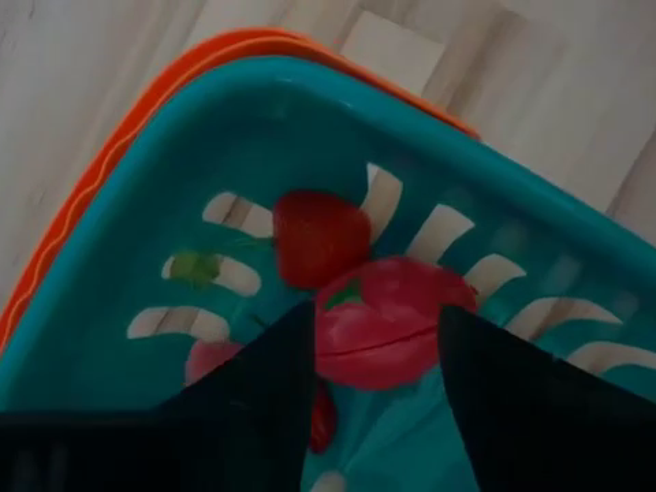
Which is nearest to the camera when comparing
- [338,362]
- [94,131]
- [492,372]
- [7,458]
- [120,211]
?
[7,458]

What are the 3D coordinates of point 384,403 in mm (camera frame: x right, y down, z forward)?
(25, 69, 192)

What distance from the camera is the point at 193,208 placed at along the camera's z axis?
0.499 feet

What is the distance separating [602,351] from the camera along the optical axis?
0.592ft

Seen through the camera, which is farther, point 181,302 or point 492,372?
point 181,302

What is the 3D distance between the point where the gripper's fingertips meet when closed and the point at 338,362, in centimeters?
4.3

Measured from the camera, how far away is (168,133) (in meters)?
0.118

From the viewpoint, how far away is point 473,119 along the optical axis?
0.631ft

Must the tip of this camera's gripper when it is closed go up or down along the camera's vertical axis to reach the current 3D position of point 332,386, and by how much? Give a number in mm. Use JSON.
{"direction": "down", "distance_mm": 42}

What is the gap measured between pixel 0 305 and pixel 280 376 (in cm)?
22.8

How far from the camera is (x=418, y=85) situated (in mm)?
197

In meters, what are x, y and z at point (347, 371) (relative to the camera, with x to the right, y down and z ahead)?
(0.007, 0.042, 0.148)

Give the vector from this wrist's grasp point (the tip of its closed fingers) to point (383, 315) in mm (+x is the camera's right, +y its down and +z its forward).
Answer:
(6, 2, 35)

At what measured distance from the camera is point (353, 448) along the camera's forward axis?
7.64 inches

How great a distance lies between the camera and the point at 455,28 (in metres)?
0.195

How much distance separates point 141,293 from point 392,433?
0.395 feet

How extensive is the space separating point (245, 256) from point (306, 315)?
0.107 metres

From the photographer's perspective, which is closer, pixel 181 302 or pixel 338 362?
pixel 338 362

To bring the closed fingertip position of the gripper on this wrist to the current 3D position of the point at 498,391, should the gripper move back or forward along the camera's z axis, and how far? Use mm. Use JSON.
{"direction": "back", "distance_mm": 35}

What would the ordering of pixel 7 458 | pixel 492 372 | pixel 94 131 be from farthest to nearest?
pixel 94 131 > pixel 492 372 > pixel 7 458

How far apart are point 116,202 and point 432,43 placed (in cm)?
15.1

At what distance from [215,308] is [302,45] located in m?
0.128

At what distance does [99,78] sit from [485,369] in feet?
0.755

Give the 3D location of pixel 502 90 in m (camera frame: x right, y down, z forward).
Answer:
(0.076, -0.067, 0.191)

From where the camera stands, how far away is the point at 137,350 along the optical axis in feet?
0.561

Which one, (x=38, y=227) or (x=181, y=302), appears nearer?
(x=181, y=302)

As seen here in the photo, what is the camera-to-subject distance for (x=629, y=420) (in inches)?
1.91
